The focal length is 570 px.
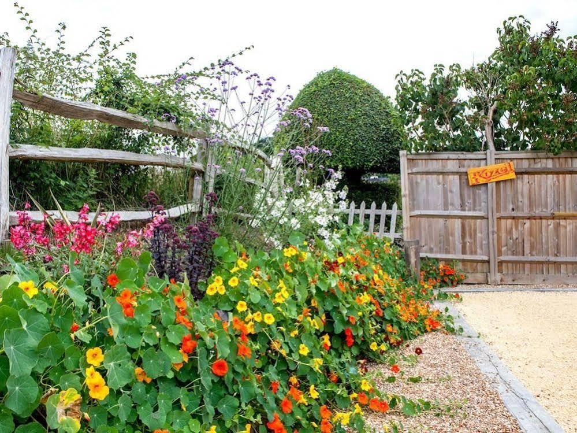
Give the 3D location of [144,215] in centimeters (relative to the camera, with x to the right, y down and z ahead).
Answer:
(-127, -1, 501)

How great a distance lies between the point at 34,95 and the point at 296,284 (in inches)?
101

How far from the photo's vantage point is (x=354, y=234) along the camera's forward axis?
16.9 ft

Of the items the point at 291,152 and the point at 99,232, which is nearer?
the point at 99,232

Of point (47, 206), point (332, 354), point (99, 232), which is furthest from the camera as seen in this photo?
point (47, 206)

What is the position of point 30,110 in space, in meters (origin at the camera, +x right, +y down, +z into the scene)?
(-2.31, -0.95, 5.09)

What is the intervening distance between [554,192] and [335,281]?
6.00 metres

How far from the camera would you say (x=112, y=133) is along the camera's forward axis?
18.4 feet

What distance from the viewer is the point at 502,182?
813 centimetres

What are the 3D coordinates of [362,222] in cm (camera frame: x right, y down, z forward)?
(112, 10, 861)

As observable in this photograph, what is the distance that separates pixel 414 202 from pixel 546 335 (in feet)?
11.2

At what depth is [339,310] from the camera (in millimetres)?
3385

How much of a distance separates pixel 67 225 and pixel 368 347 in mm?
2148

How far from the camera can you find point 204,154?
6109mm

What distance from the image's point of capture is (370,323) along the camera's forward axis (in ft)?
12.8

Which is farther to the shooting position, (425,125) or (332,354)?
(425,125)

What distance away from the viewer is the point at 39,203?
4660 mm

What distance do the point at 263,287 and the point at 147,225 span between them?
2.41 feet

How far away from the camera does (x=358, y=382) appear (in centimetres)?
305

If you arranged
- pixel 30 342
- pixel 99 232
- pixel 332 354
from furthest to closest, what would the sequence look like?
pixel 332 354 > pixel 99 232 > pixel 30 342

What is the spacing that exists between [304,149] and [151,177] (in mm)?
1856

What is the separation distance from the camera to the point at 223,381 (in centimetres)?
223
